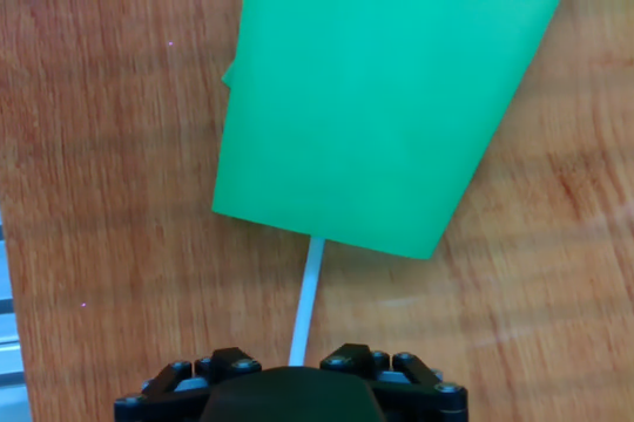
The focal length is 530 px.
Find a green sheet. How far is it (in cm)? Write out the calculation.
Position in the image: (375, 83)
Edge pixels: (231, 76), (493, 131)
Size in the image = sqrt((493 - 231)**2 + (131 - 76)**2) = 268 px
Real size ~ 13.2 cm
Distance = focal length * real size / size in the image = 530 * 13.2 / 268 = 26.1 cm
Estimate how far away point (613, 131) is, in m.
0.283
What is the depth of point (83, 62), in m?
0.281
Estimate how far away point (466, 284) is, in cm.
28.6
